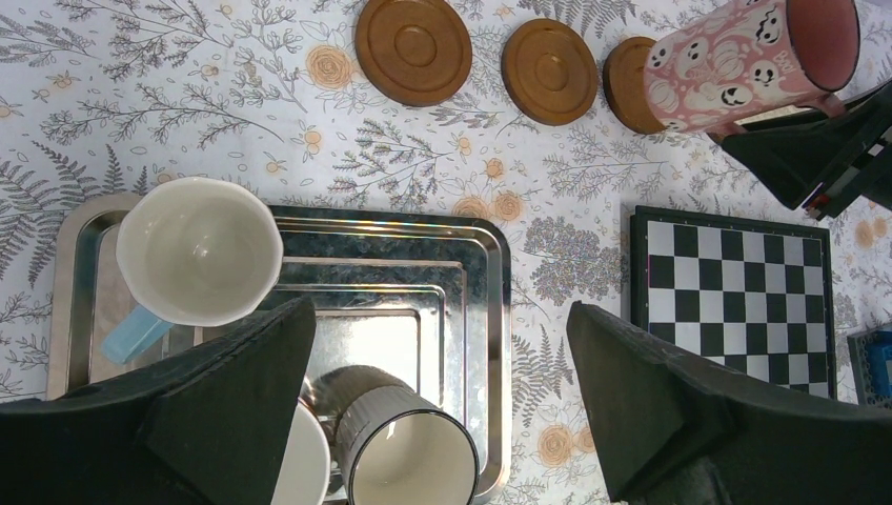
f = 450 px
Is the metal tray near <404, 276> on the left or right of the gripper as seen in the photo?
Left.
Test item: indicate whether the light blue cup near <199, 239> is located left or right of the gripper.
Left.
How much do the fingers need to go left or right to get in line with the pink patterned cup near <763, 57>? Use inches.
Right: 8.4 inches.
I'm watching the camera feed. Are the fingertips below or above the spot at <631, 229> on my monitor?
Below.
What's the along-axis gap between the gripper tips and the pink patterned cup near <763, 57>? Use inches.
Around 8.4 inches.
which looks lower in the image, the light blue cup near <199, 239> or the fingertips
The fingertips.
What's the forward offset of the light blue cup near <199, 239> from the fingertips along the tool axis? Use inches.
Around 5.5 inches.
